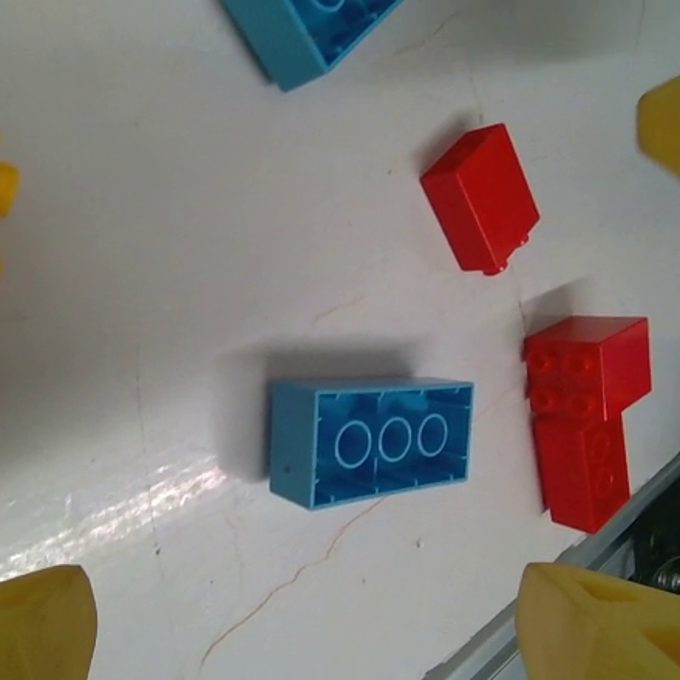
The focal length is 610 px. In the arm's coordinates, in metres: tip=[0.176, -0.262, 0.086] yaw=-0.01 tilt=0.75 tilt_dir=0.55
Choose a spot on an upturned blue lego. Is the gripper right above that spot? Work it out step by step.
Upturned blue lego: at (374, 441)
Where the gripper would land: (124, 495)
Error right in the image ≈ 0.064 m
Error up in the image ≈ 0.009 m
Image right, in the arm's axes = (cos(yaw), sin(yaw)) = (cos(-0.01), sin(-0.01)) = (1.000, -0.010)
Image up, in the arm's axes = (-sin(yaw), cos(yaw)) = (0.010, 1.000)
Move = error right * image right + error up * image up = 0.064 * (1.000, -0.010) + 0.009 * (0.010, 1.000) = (0.064, 0.008) m
New position = tip + move = (0.176, -0.262) + (0.064, 0.008) = (0.240, -0.254) m
Length of the move = sqrt(0.064^2 + 0.008^2) = 0.064 m
Lined up (within 0.02 m)? 0.064 >= 0.02, so no
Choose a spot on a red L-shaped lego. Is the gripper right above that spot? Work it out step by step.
Red L-shaped lego: at (588, 410)
Where the gripper would land: (124, 495)
Error right in the image ≈ 0.168 m
Error up in the image ≈ 0.008 m
Image right, in the arm's axes = (cos(yaw), sin(yaw)) = (cos(-0.01), sin(-0.01)) = (1.000, -0.010)
Image up, in the arm's axes = (-sin(yaw), cos(yaw)) = (0.010, 1.000)
Move = error right * image right + error up * image up = 0.168 * (1.000, -0.010) + 0.008 * (0.010, 1.000) = (0.168, 0.006) m
New position = tip + move = (0.176, -0.262) + (0.168, 0.006) = (0.344, -0.256) m
Length of the move = sqrt(0.168^2 + 0.006^2) = 0.168 m
Lined up (within 0.02 m)? 0.168 >= 0.02, so no
